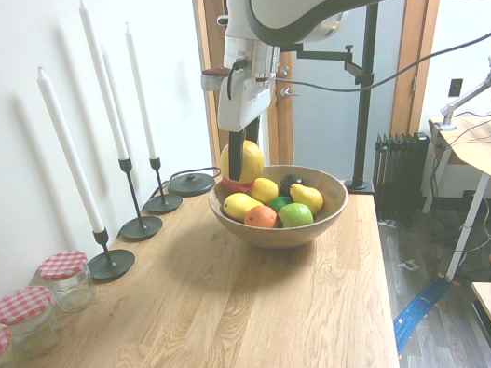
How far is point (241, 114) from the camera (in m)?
0.546
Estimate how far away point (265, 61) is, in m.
0.560
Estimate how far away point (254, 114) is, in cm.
61.6
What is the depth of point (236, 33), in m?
0.544
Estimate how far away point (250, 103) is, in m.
0.578
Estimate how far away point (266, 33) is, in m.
0.444
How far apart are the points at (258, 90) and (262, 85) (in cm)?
2.2
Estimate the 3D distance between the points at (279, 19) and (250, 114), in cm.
18.0
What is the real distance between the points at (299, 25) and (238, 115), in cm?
15.3
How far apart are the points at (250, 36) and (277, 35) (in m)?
0.112
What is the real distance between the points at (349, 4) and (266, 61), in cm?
17.9
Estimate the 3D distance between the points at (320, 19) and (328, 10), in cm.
1.3
